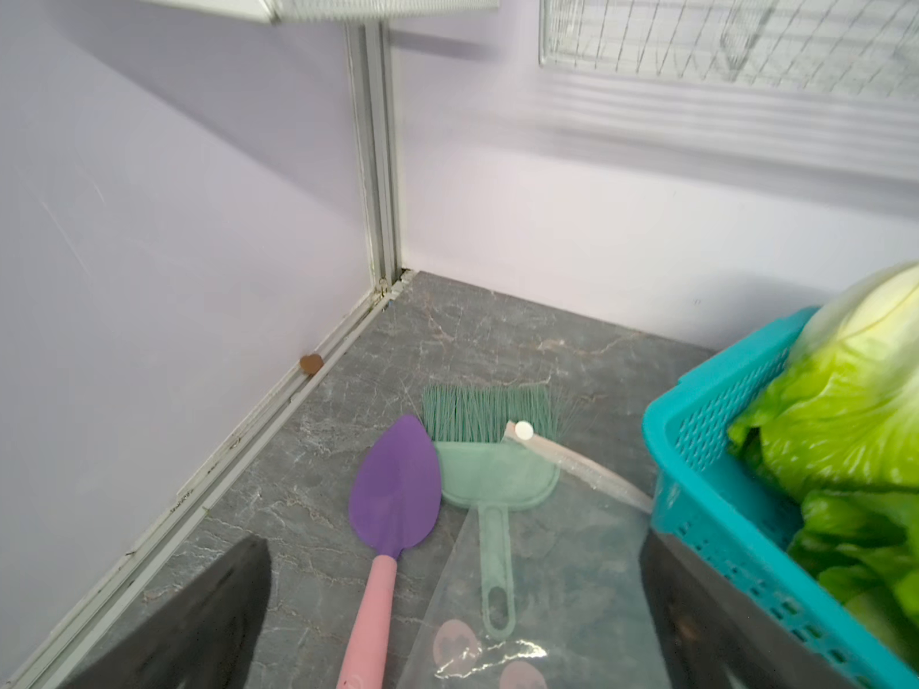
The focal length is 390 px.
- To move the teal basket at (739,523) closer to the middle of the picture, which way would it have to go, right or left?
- left
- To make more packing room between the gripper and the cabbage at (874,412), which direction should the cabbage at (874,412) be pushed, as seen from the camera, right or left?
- right
